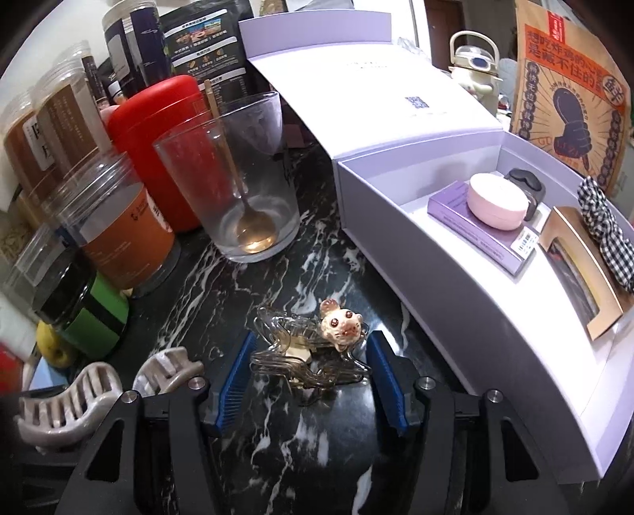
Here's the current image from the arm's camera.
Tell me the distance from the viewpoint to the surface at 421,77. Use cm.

18.6 cm

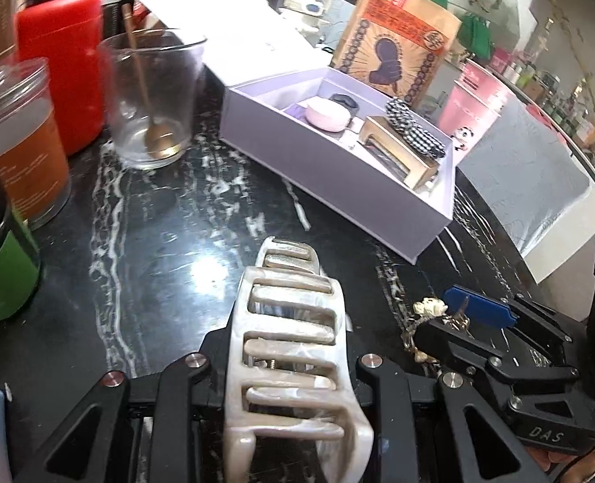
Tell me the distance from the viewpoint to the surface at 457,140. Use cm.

33.8 cm

